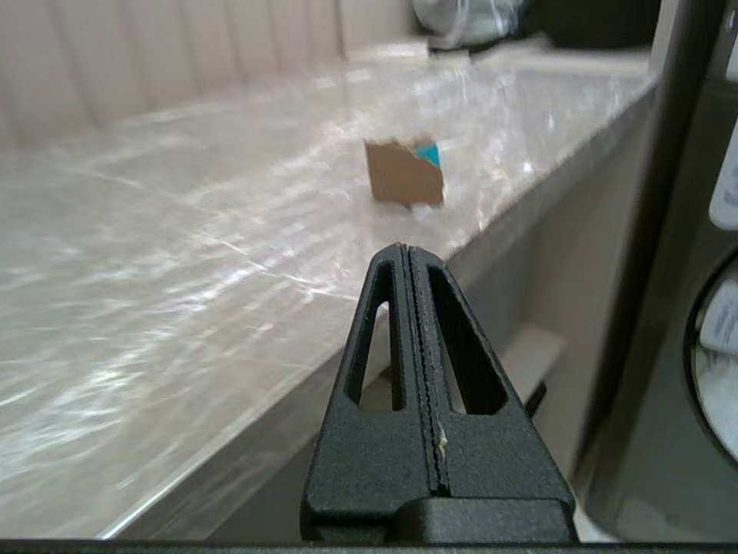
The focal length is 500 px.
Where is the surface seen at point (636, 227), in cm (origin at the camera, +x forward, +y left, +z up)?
(68.2, -36.7, 6.8)

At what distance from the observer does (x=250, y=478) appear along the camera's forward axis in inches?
7.82

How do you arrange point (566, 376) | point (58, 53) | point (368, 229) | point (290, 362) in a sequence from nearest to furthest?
point (290, 362)
point (368, 229)
point (58, 53)
point (566, 376)

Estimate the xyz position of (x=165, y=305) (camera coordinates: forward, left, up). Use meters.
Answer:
(0.273, 0.113, -0.016)

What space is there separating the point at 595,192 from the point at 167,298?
0.59 metres

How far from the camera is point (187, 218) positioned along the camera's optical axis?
0.37 m

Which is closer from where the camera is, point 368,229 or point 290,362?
point 290,362

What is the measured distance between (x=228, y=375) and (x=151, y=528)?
68 mm

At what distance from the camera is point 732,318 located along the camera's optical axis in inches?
25.39

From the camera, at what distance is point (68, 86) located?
54.8 cm

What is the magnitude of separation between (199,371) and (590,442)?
943 millimetres

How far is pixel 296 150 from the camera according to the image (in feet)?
1.58

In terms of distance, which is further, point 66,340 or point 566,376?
point 566,376

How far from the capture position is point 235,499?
7.67 inches

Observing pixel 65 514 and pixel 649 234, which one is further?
pixel 649 234

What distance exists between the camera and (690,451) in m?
0.77

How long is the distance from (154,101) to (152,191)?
0.28m

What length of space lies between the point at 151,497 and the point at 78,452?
44mm

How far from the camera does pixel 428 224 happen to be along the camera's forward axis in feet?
1.06

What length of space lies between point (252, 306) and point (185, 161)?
27.6 cm

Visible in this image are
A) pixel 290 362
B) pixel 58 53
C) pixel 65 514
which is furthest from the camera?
pixel 58 53

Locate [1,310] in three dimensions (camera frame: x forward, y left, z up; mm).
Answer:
(287, 216, -20)

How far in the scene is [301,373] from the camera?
21.6 cm
